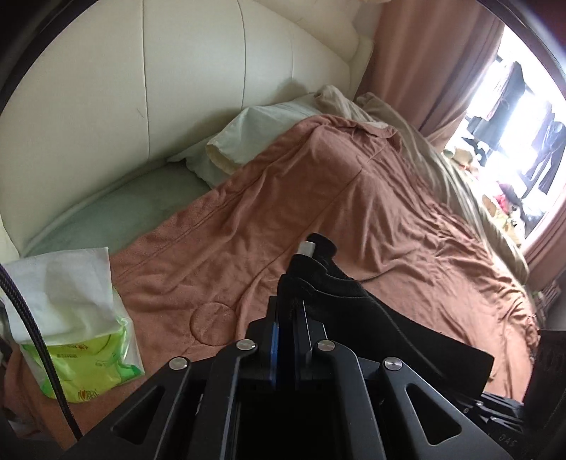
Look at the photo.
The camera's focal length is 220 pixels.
Question: depth from camera for point x=431, y=197
Measure in cm. Leave out the unit.
Answer: 64.6

Question: Between point x=175, y=118 and point x=450, y=150, which is further from where the shot was taken?
Answer: point x=450, y=150

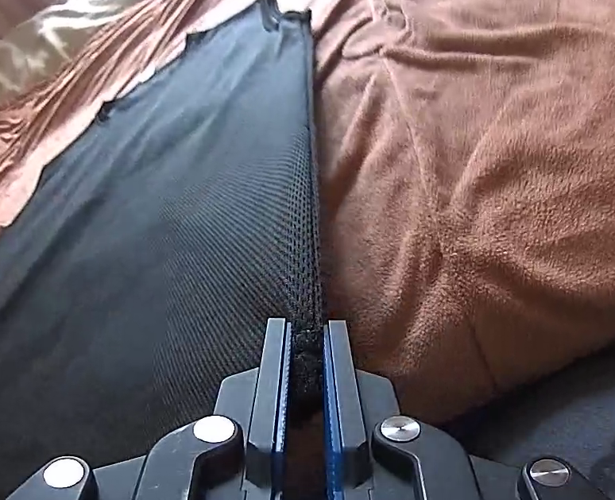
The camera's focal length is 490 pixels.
Question: depth from camera for point x=462, y=43
Measure in cm. Leave out the unit.
Answer: 24.8

Question: Between point x=214, y=279 and point x=446, y=463, which is further from where the shot was taken?
Answer: point x=214, y=279

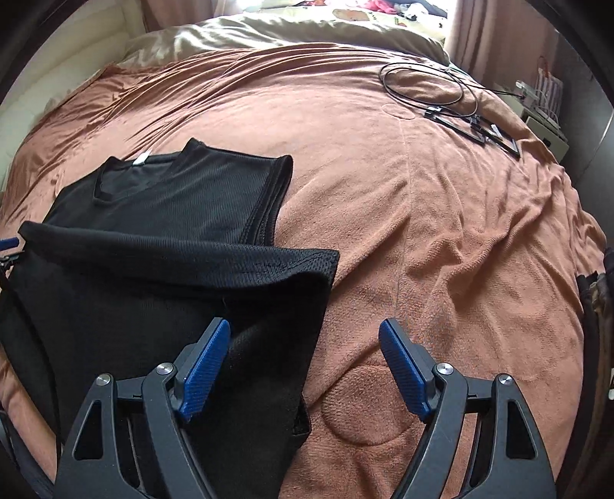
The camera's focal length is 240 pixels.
Question: depth from camera for point x=198, y=207
Measure in cm. Leave out the unit.
Answer: 19.2

Question: Between point x=480, y=358 and point x=107, y=183, which is further from where the shot was taken?
Answer: point x=107, y=183

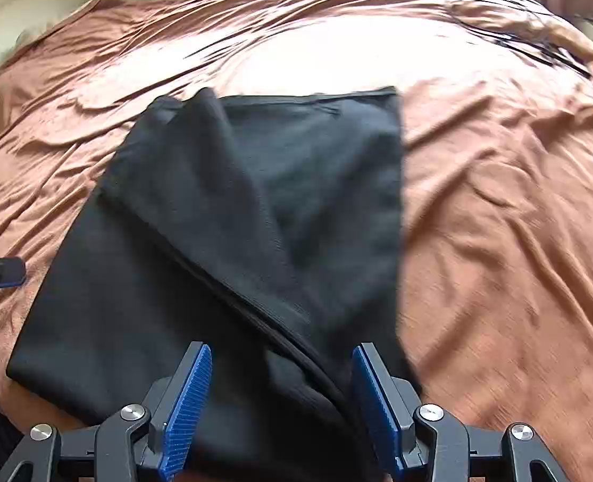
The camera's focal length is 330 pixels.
Question: depth from camera for point x=302, y=222
Measure in cm. Leave out the unit.
Answer: 20.0

Question: Between point x=503, y=264 and point x=536, y=193, which is further from where the shot was taken?
Answer: point x=536, y=193

